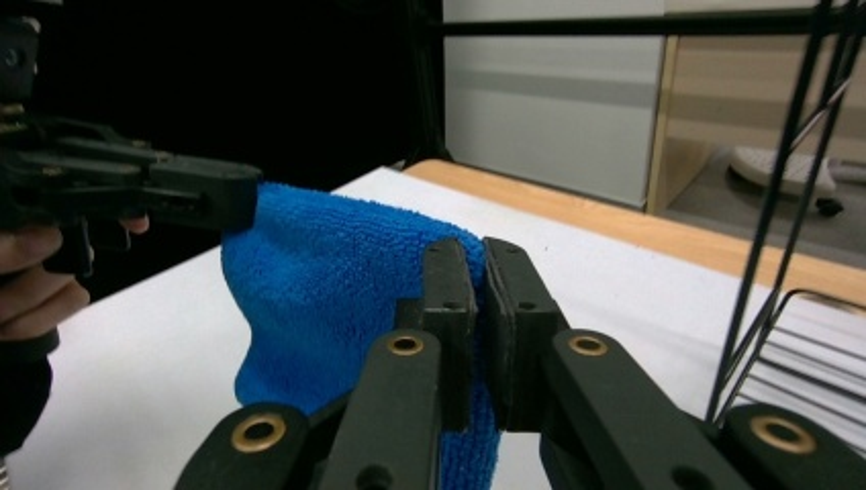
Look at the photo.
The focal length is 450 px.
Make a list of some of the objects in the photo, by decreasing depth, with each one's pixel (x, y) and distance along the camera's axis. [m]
- white cabinet: [570, 113], 1.523 m
- black wire rack: [809, 360], 0.304 m

